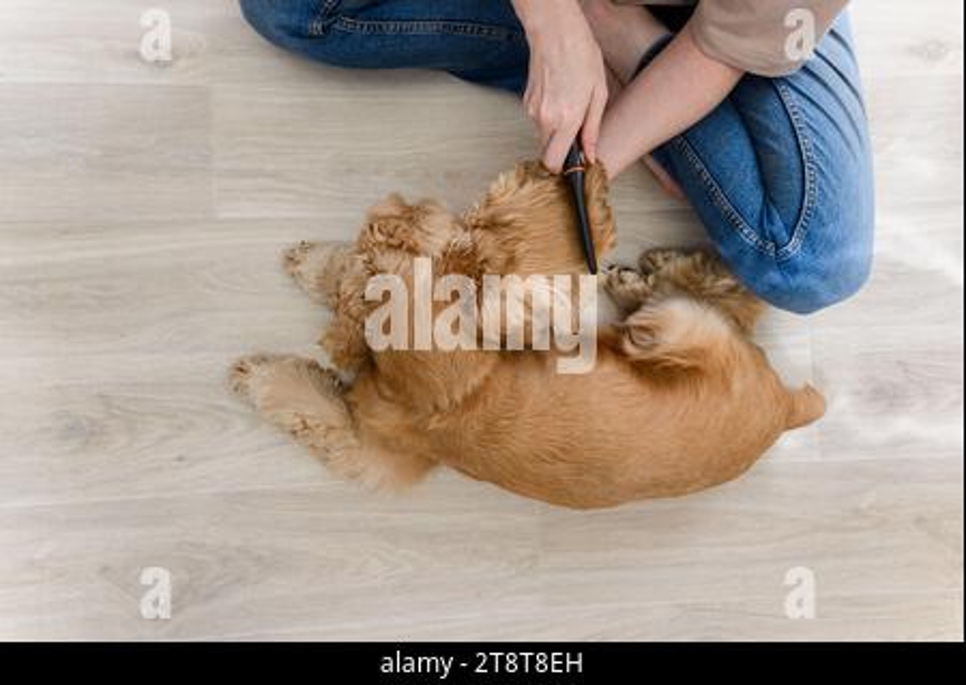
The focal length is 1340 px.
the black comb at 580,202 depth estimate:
1.36 meters
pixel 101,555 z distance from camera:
1.63 meters
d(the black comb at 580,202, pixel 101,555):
0.74 meters
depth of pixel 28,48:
1.61 meters
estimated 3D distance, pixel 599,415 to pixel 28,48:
0.81 meters
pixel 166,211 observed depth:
1.63 meters
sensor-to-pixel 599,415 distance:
1.45 meters
